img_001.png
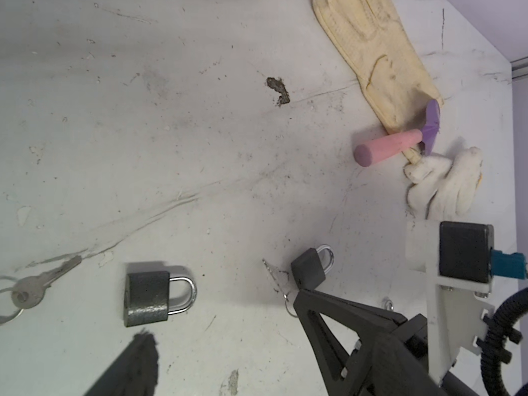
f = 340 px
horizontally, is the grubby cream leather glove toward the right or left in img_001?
Right
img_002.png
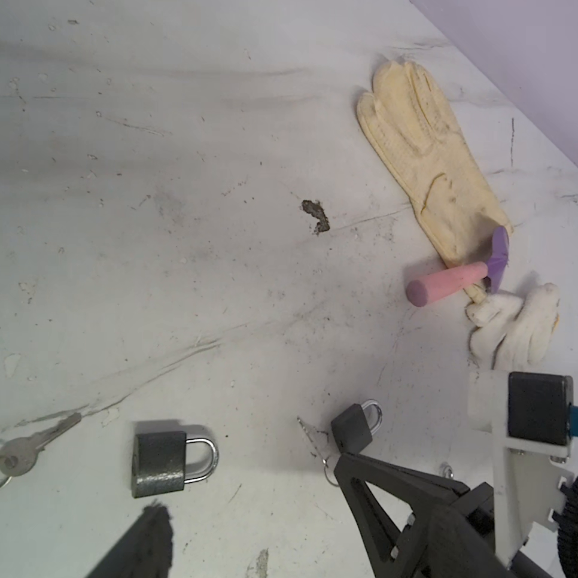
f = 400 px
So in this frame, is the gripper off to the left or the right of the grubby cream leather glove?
Left
